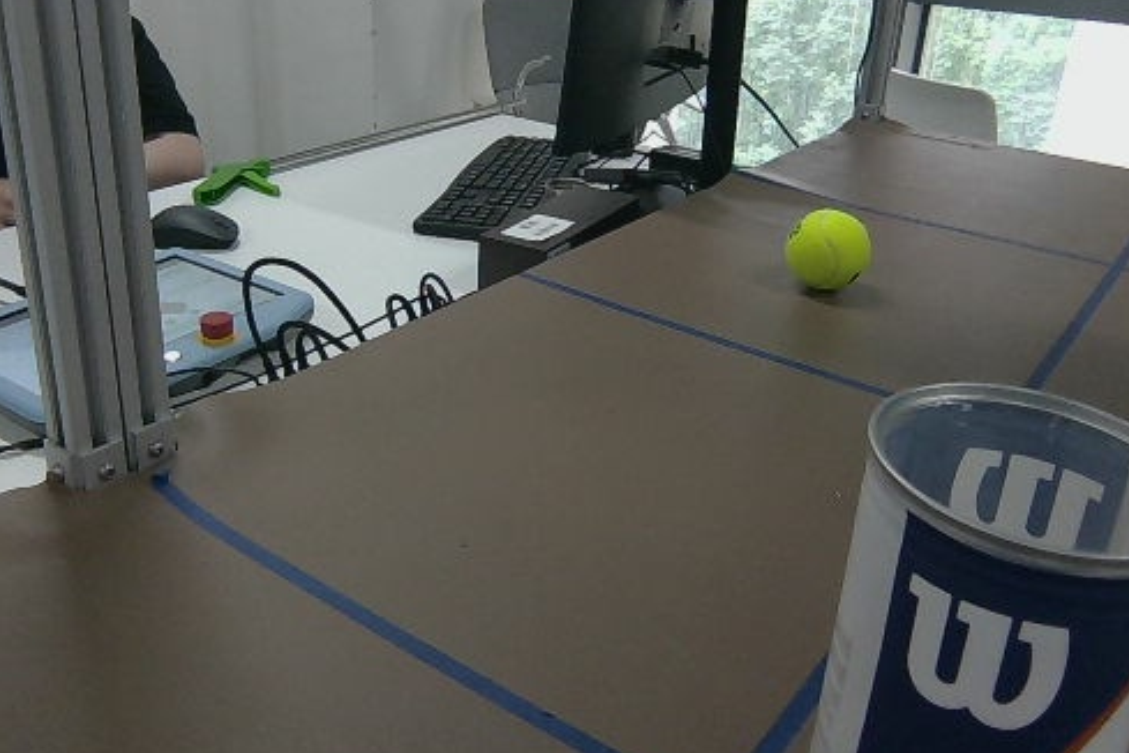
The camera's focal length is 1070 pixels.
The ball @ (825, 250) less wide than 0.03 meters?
nope

